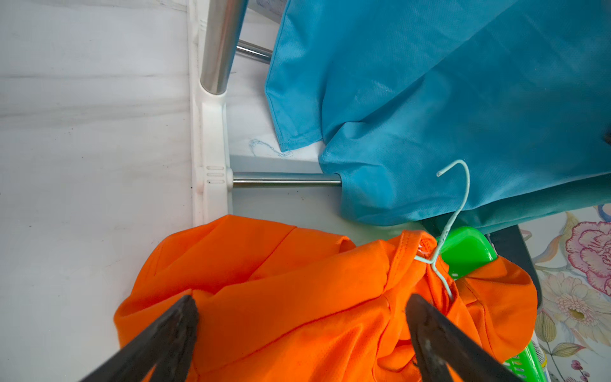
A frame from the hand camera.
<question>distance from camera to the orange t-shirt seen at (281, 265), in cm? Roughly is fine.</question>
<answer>14 cm</answer>
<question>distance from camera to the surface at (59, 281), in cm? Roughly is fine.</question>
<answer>15 cm</answer>
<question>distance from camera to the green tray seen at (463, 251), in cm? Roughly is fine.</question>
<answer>31 cm</answer>
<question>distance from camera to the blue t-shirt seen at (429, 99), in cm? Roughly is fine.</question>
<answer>26 cm</answer>
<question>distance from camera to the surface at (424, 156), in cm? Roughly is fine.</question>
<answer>28 cm</answer>
